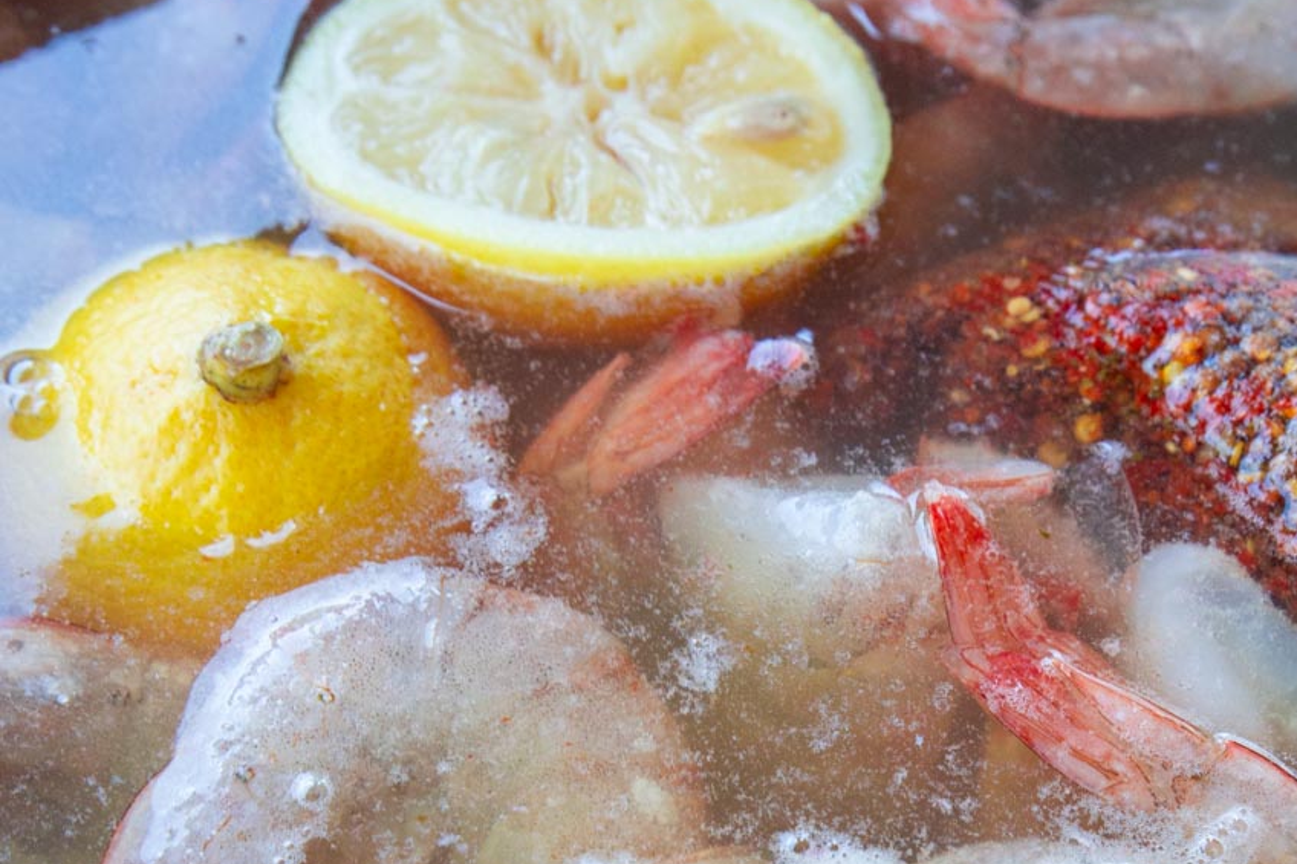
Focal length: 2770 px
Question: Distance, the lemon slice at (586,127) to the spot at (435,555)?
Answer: approximately 5.8 cm

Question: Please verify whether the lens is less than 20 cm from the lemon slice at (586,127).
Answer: no

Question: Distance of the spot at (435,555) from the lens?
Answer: approximately 29.5 cm

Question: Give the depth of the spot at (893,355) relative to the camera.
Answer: approximately 31.4 cm

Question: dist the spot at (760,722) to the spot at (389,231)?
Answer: approximately 7.3 cm

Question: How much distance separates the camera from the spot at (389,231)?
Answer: approximately 31.0 cm

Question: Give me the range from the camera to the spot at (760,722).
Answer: approximately 28.8 cm

